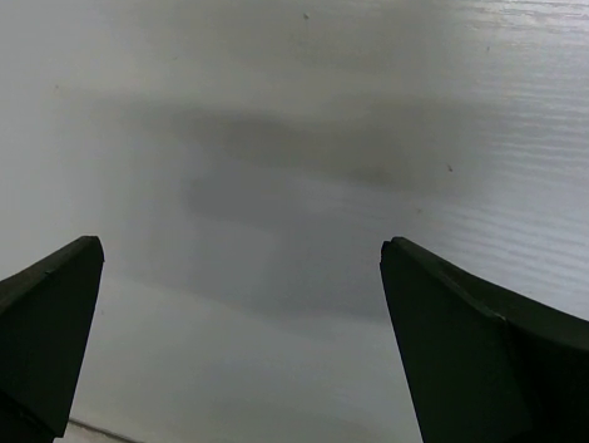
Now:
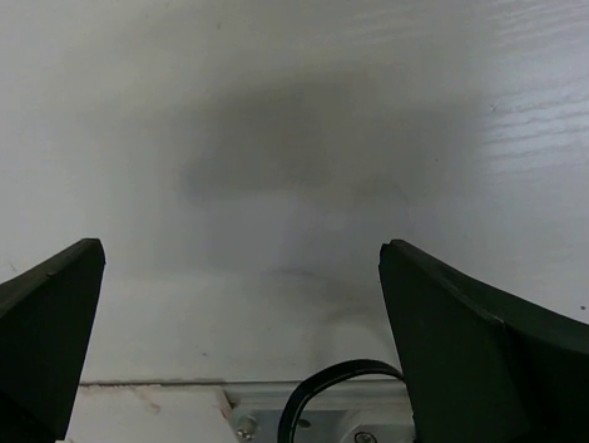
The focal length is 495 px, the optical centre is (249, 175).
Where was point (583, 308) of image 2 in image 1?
out of view
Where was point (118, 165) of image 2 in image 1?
[250, 270]
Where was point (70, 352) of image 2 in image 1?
on the gripper
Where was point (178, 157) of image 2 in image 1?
[315, 290]
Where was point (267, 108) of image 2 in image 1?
hidden
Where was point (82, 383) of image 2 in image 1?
[84, 424]
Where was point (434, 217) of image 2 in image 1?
hidden
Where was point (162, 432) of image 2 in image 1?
out of view
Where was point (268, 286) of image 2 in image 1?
[336, 422]
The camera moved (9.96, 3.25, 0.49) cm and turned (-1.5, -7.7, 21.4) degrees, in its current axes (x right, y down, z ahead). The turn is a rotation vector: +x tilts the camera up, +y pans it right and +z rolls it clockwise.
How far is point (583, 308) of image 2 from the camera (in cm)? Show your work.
In image 1: out of view, so can't triangulate
Estimated depth ≈ 17.6 cm
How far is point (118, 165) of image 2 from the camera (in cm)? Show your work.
In image 1: (250, 270)
Lens distortion: small
With the camera's turn undone = (250, 270) rotated by (1.5, 7.7, -21.4) degrees = (348, 239)
Shift in x = 348 - 118 = 230 px
Pixels from centre = 348 - 249 = 99 px
Depth = (focal length × move right - pixels from centre × move ahead) / shift = (495 × 9.96 - 99 × 0.49) / 230 = (4930.2 - 48.51) / 230 = 4881.69 / 230 = 21.2 cm
